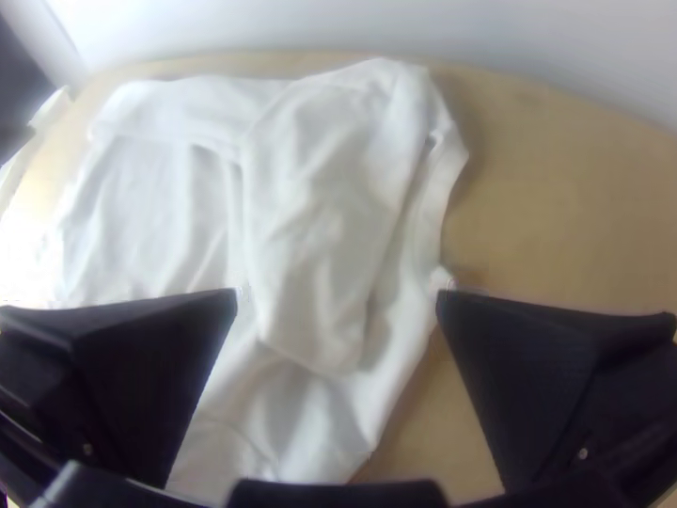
<question>If you measured straight from the surface at (573, 43) to the surface at (449, 324) with a ruler, what would you get?
(A) 27 cm
(B) 47 cm</question>
<answer>(B) 47 cm</answer>
<question>The surface at (432, 43) or the surface at (590, 117): which one is farther away from the camera?
(A) the surface at (432, 43)
(B) the surface at (590, 117)</question>
<answer>(A) the surface at (432, 43)</answer>
<question>does the surface at (389, 184) exceed 20 cm in distance from the camera
(A) No
(B) Yes</question>
<answer>(B) Yes</answer>
<question>Between the surface at (389, 184) and the surface at (513, 410), how far is it?
(A) 20 cm
(B) 32 cm</question>
<answer>(A) 20 cm</answer>
<question>Please tell me the depth of the surface at (449, 324) as seen from the camera.
(A) 10 cm
(B) 20 cm
(C) 5 cm
(D) 3 cm</question>
<answer>(A) 10 cm</answer>
